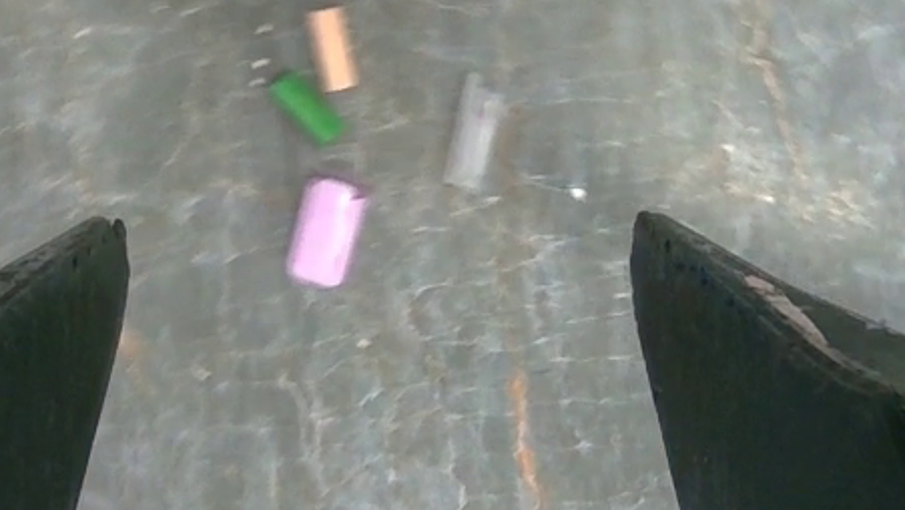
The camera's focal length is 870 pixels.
Prompt: which way to nudge the arm for the pink highlighter @ <334, 203>, left or right
Response: Left.

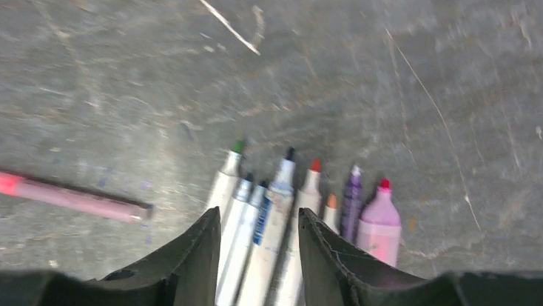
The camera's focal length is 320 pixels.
Prompt: which way to nudge the arm for the pink translucent pen @ <7, 184>, left or right
Response: Left.

